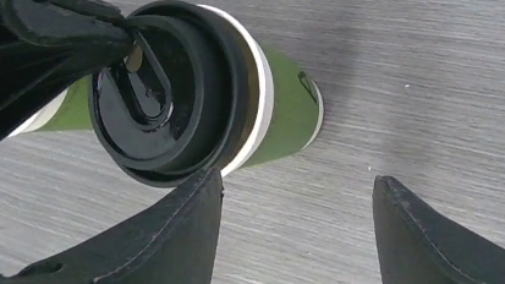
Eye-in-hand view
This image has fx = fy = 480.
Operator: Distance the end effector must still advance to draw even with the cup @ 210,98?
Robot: The forward distance from the fingertips along the approach axis to the cup @ 210,98 is 0.06 m.
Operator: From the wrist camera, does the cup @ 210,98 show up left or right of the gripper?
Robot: To reach the cup @ 210,98, the hand has to go left.
